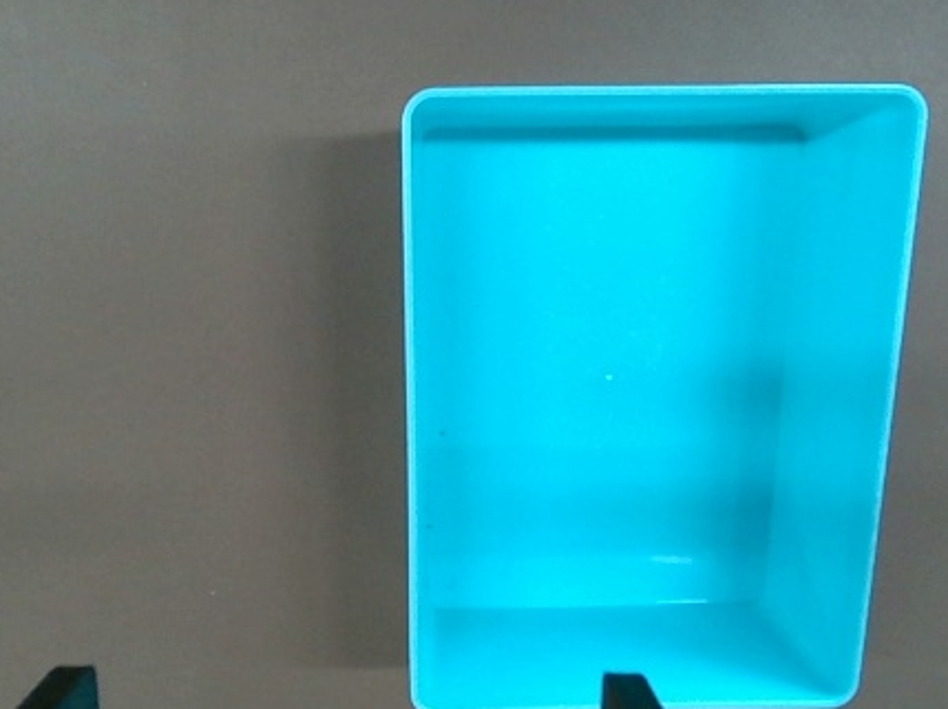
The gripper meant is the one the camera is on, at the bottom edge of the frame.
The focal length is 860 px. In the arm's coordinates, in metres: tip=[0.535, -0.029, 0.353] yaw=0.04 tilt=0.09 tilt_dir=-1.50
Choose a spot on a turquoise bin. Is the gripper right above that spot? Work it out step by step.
Turquoise bin: at (831, 400)
Going straight down, the gripper lands at: (388, 363)
Gap right in the picture ≈ 0.242 m
Gap up in the picture ≈ -0.014 m
Picture right, in the arm's axes = (cos(yaw), sin(yaw)) = (cos(0.04), sin(0.04)) = (0.999, 0.040)
Picture up, in the arm's axes = (-sin(yaw), cos(yaw)) = (-0.040, 0.999)
Move = gap right × picture right + gap up × picture up = 0.242 × (0.999, 0.040) + (-0.014) × (-0.040, 0.999) = (0.242, -0.004) m
New position = tip + move = (0.535, -0.029) + (0.242, -0.004) = (0.777, -0.033) m
Length of the move = √(0.242² + (-0.004)²) = 0.242 m
Lined up (within 0.02 m)? 0.242 ≥ 0.02, so no
